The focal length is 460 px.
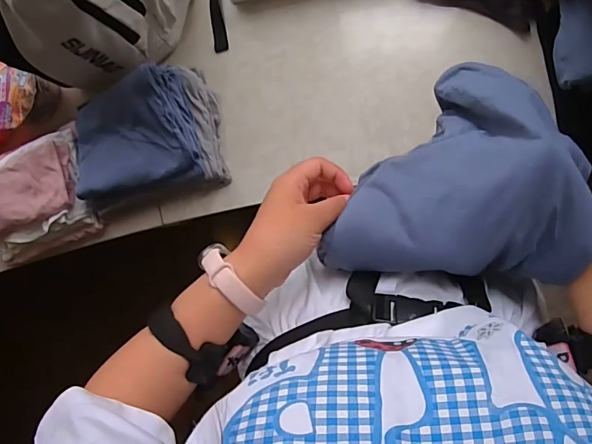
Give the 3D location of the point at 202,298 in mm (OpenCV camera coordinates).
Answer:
(-69, 54, 328)

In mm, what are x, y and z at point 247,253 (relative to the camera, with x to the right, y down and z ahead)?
(-36, 22, 339)

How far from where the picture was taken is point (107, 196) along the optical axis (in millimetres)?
792

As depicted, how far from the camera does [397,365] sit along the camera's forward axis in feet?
0.743

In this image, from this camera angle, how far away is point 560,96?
701 millimetres

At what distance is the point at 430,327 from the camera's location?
30.8cm

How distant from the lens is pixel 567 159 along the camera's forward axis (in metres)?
0.289

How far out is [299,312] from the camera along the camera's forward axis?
386mm

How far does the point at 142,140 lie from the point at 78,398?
0.554 m

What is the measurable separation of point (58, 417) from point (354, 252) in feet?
0.828

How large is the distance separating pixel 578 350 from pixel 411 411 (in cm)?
23.6

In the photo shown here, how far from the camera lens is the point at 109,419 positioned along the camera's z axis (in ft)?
0.849

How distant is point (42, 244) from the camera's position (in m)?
0.833

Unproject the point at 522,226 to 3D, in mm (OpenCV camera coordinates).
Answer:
(164, -1, 309)

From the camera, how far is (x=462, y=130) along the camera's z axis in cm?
38.0

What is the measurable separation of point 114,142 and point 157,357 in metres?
0.549
